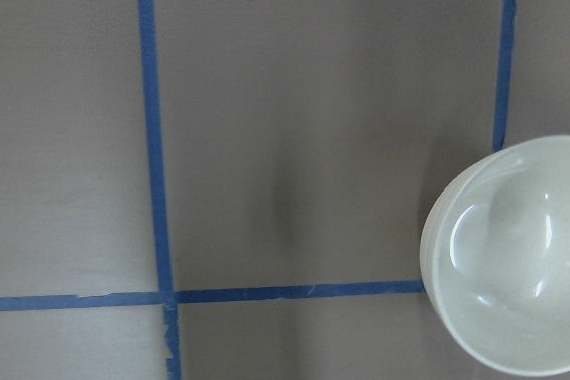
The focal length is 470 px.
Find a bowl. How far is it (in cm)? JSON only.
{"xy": [500, 249], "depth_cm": 35.1}
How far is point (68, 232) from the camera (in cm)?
32.3
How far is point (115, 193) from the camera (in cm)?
32.1
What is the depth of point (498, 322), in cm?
33.9
